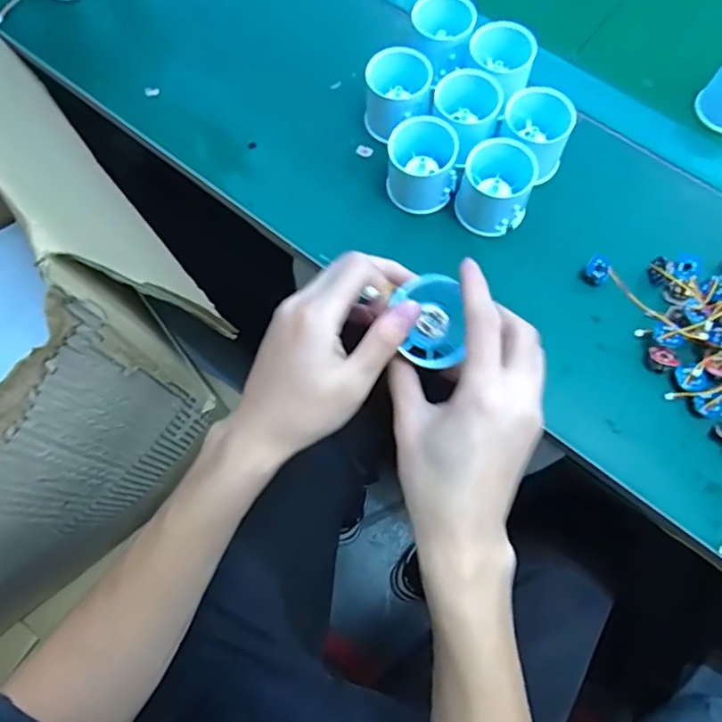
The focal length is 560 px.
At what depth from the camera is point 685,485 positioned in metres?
0.387

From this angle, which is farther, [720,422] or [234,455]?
[720,422]

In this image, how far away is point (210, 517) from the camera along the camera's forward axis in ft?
1.056

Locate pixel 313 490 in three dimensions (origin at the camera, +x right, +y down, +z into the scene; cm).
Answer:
(-5.0, 13.5, 58.4)

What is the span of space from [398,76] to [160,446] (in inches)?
14.41

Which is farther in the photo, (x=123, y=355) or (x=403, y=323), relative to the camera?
(x=123, y=355)

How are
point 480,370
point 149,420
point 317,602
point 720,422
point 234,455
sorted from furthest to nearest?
point 317,602, point 149,420, point 720,422, point 234,455, point 480,370

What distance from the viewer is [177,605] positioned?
33.3cm

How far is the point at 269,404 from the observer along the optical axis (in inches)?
12.37

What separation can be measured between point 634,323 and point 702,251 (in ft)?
0.309

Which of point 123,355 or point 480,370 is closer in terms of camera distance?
point 480,370

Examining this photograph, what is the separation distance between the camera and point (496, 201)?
1.378ft

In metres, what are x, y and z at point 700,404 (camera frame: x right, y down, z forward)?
(0.238, 0.030, 0.392)

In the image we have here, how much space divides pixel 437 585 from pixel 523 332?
0.467ft

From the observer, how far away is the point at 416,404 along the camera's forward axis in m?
0.314

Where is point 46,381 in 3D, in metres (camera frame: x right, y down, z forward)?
(-0.179, 0.012, 0.319)

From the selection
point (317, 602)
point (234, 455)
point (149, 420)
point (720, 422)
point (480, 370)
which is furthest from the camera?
point (317, 602)

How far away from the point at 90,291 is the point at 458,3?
0.372 meters

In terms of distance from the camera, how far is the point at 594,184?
18.62 inches

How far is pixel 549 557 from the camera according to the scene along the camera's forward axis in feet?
1.876

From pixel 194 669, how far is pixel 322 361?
10.98 inches

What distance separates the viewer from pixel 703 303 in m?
0.409

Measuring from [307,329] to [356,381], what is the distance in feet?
0.134
